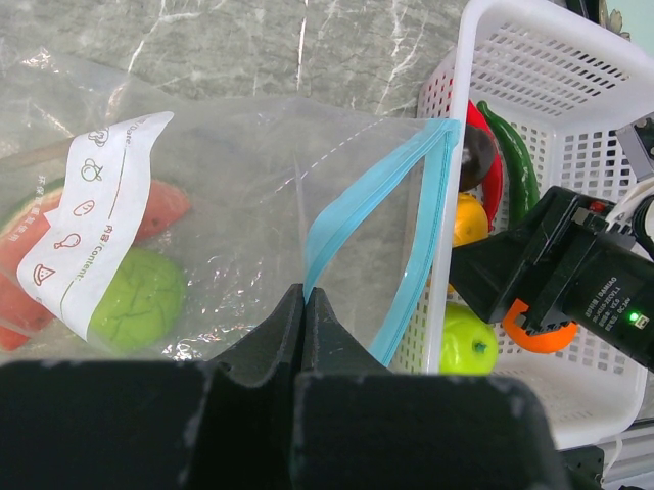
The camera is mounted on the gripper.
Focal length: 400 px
I'd like to know which is nearer the camera: the point at (601, 21) or the point at (363, 231). Reply in plain English. Closer: the point at (363, 231)
What's the distance from my viewpoint to the point at (57, 99)? Reply in plain English. It's roughly 27.0 centimeters from the lens.
Depth-wise, which is further back, the point at (616, 427) or the point at (641, 264)? Reply in plain English. That's the point at (616, 427).
How much distance separates the camera from the point at (153, 286)? Reply in plain English. It's 24.0 centimeters away.
i need the depth for the point at (384, 134)
Reply in plain English. 36.9 centimeters from the camera.
Let me check the distance from the point at (384, 134) to the point at (641, 264). Reply in plain English. My estimate is 22.2 centimeters.
